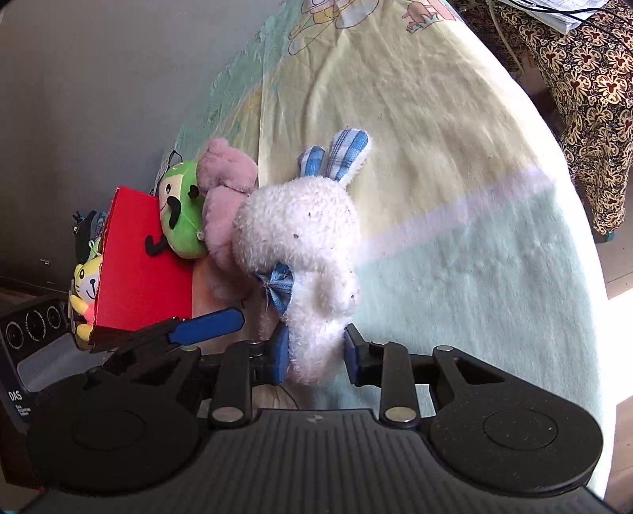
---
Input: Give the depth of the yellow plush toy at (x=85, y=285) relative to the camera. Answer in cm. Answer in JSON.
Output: {"value_cm": 43.3}
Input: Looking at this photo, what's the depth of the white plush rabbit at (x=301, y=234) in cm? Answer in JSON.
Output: {"value_cm": 13.9}
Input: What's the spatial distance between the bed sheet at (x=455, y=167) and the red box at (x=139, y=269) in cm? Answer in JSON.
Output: {"value_cm": 36.0}
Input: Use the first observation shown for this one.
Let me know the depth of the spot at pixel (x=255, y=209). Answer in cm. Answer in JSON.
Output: {"value_cm": 15.7}
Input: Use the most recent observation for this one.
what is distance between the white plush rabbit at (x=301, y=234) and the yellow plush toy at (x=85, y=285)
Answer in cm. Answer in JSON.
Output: {"value_cm": 52.6}
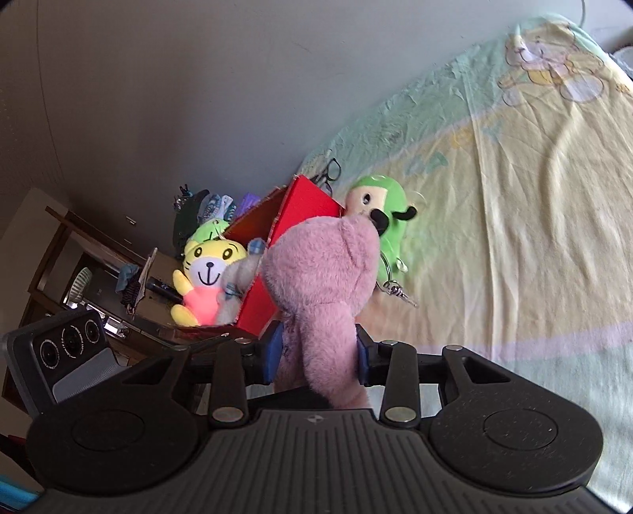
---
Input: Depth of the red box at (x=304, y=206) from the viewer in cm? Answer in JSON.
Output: {"value_cm": 33.7}
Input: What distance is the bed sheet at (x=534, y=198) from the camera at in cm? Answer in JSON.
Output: {"value_cm": 21.8}
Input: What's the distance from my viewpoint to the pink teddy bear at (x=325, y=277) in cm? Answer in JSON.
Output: {"value_cm": 13.9}
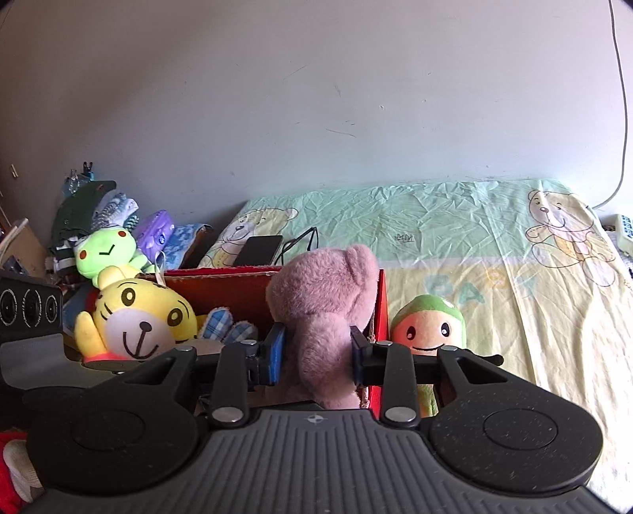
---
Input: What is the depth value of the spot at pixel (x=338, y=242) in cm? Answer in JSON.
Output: {"value_cm": 50.4}
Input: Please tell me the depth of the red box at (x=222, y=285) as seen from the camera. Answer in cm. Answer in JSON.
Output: {"value_cm": 29.4}
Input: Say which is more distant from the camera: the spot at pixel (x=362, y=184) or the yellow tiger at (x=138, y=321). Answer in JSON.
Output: {"value": "spot at pixel (x=362, y=184)"}
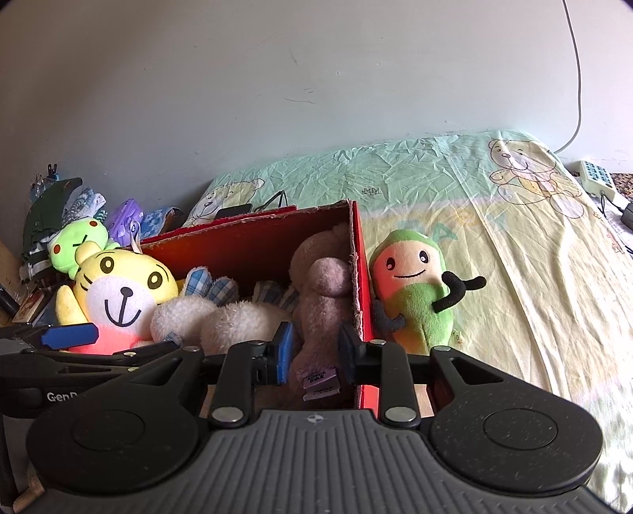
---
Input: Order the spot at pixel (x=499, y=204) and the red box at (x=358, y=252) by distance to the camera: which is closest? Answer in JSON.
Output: {"value": "red box at (x=358, y=252)"}
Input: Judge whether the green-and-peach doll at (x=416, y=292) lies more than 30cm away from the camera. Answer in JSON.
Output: {"value": false}
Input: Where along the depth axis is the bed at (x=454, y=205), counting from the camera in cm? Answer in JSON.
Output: {"value_cm": 40.8}
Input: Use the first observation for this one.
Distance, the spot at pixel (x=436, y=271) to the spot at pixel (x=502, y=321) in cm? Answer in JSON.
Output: {"value_cm": 4.6}
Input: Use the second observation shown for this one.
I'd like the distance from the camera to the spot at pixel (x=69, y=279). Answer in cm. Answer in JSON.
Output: {"value_cm": 311.6}
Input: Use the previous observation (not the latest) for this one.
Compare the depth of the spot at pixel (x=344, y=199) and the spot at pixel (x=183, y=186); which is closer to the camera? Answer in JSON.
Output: {"value": "spot at pixel (x=344, y=199)"}
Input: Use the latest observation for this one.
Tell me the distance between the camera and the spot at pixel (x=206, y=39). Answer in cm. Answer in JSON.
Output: {"value_cm": 46.1}
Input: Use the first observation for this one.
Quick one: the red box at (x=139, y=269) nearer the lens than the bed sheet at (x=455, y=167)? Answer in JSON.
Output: {"value": false}
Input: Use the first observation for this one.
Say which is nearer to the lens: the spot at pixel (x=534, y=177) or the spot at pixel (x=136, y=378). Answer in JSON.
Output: {"value": "spot at pixel (x=136, y=378)"}
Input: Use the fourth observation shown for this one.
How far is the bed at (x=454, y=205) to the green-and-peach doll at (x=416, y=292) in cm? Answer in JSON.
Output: {"value_cm": 22.8}
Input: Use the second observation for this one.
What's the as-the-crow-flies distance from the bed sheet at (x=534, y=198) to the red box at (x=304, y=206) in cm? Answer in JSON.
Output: {"value_cm": 24.8}
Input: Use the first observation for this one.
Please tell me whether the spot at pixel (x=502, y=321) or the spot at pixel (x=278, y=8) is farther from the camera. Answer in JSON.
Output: {"value": "spot at pixel (x=278, y=8)"}
